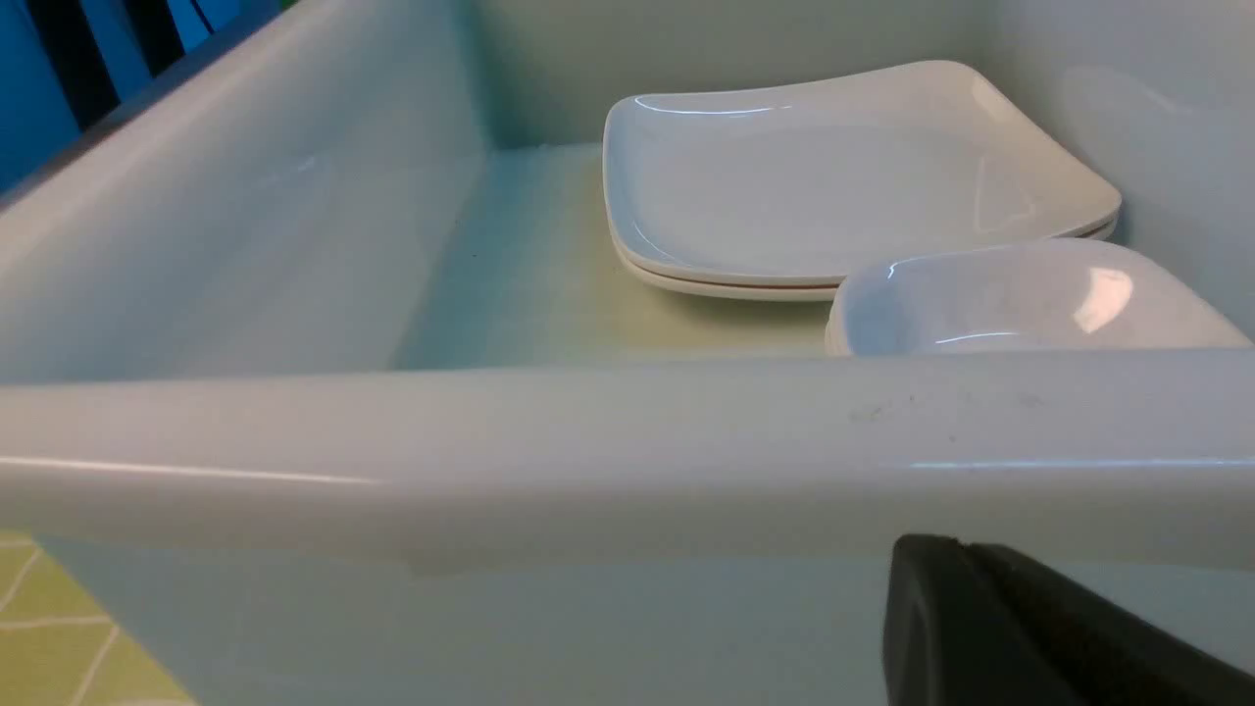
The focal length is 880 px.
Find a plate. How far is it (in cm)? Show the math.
Pixel: (786, 184)
Opposite edges: (607, 206), (1067, 152)
Size in the image = √((1067 - 607)² + (206 - 152)²) = 463 px
True size ≈ 22.9 cm
Depth = focal length · true size / size in the image = 880 · 22.9 / 463 = 43.5 cm
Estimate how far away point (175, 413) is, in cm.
15.0
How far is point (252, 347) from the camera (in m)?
0.286
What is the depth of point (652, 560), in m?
0.140
